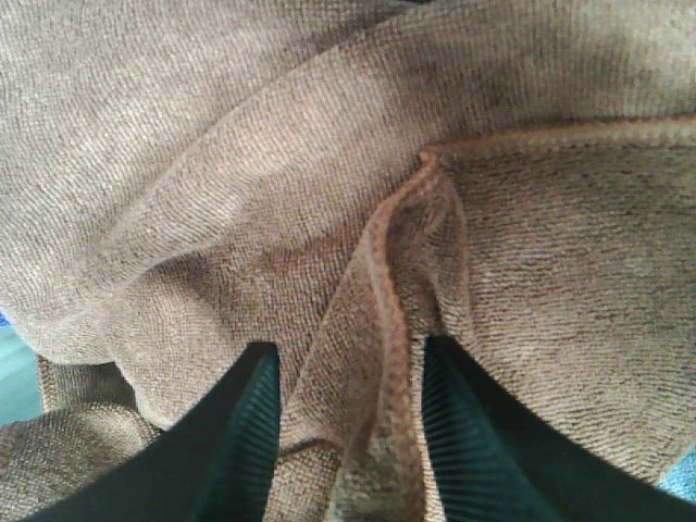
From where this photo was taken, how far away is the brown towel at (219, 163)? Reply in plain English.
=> Looking through the camera, the brown towel at (219, 163) is about 0.140 m away.
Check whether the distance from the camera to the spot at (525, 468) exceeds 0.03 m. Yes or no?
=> Yes
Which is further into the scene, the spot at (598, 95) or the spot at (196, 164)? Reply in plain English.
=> Between the spot at (598, 95) and the spot at (196, 164), the object deeper in the scene is the spot at (196, 164).
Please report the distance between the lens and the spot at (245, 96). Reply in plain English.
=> The spot at (245, 96) has a depth from the camera of 0.135 m.
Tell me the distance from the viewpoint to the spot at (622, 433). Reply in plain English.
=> The spot at (622, 433) is at a depth of 0.139 m.
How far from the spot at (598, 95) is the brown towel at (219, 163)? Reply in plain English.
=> The segment joining the brown towel at (219, 163) and the spot at (598, 95) has a length of 0.092 m.
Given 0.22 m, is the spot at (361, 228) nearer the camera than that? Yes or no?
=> Yes
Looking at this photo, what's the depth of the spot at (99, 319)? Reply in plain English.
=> The depth of the spot at (99, 319) is 0.176 m.
